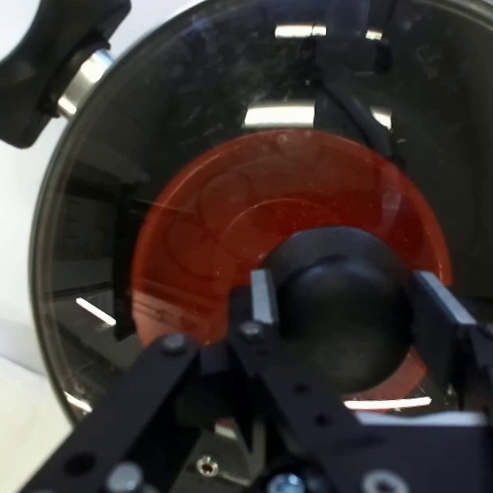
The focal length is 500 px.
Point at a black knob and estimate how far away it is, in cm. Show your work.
Pixel: (342, 309)
Opposite edges: (327, 227), (362, 391)
Size in pixels = √((362 - 327)² + (391 - 227)²) = 168 px
True size ≈ 5.4 cm
Distance from the camera = focal length × true size / size in pixels = 500 × 5.4 / 168 = 16.1 cm
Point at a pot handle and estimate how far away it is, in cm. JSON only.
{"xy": [21, 76], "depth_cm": 19.9}
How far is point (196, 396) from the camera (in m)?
0.113
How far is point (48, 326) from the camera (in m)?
0.214
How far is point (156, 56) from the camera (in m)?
0.202
